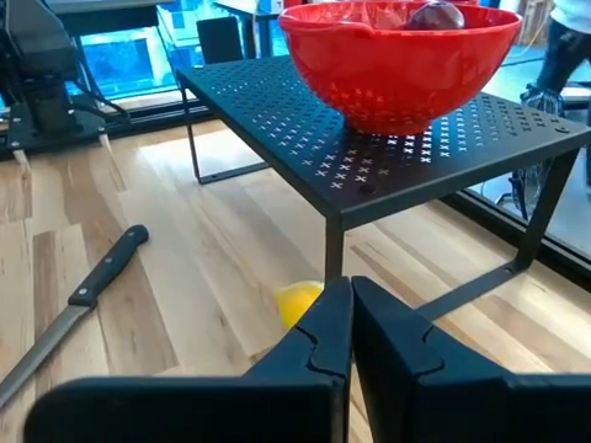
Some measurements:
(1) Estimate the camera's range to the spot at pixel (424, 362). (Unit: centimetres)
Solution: 6.0 centimetres
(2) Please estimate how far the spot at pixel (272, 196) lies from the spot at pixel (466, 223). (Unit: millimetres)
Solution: 219 millimetres
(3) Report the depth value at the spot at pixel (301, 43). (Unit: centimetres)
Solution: 21.8 centimetres
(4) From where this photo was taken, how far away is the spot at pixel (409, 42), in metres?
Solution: 0.195 metres
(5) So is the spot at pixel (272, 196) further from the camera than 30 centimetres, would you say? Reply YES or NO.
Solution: YES
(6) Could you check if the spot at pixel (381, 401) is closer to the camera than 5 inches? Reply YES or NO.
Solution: YES
